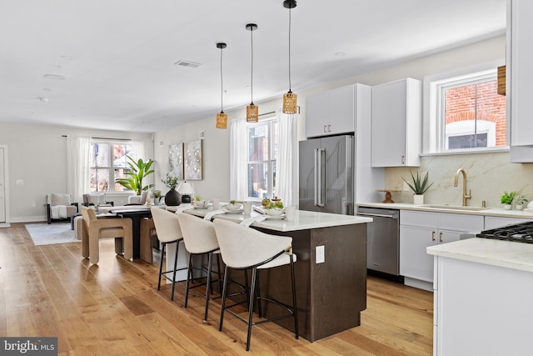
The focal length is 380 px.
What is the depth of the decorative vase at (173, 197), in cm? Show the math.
Edges: (172, 189), (172, 206)
True size ≈ 22.8 cm
Size in pixels = 206 - 189 = 17 px
Depth = focal length × true size / size in pixels = 380 × 22.8 / 17 = 509.6 cm
